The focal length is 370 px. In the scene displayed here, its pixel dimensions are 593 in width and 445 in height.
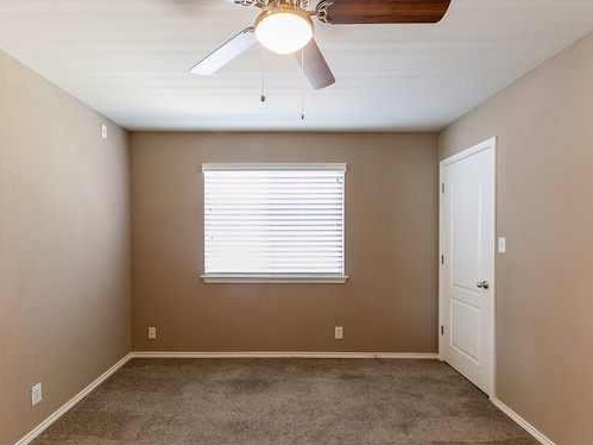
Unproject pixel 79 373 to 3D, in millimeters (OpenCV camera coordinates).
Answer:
(-1761, 1218, 2896)

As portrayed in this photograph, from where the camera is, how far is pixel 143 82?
261cm

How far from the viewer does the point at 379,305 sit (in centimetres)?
397

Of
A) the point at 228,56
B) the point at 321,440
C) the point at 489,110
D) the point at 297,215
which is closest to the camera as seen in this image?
the point at 228,56

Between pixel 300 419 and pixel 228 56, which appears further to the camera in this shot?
pixel 300 419

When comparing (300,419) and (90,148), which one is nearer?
(300,419)

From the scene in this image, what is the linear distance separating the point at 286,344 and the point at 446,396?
1622 mm

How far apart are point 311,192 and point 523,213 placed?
199 cm

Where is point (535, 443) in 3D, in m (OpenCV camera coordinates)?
(1.51, 1.40, 2.34)

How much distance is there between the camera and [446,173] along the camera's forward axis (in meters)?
3.81

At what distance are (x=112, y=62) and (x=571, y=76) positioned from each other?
2.75 m

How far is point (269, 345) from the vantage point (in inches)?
155

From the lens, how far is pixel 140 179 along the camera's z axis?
392cm

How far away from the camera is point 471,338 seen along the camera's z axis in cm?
330

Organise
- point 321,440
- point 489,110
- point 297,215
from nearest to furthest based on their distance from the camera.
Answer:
point 321,440
point 489,110
point 297,215

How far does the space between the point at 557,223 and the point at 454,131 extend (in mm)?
1632

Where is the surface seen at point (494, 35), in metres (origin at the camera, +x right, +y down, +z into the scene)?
(1.08, -1.02, 2.03)

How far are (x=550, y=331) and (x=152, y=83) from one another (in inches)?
123

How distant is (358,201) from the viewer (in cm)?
397

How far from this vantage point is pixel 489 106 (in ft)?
9.85

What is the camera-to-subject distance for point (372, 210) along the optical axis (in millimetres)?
3975

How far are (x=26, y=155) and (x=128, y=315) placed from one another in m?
2.09

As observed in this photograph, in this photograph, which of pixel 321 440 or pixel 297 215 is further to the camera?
pixel 297 215
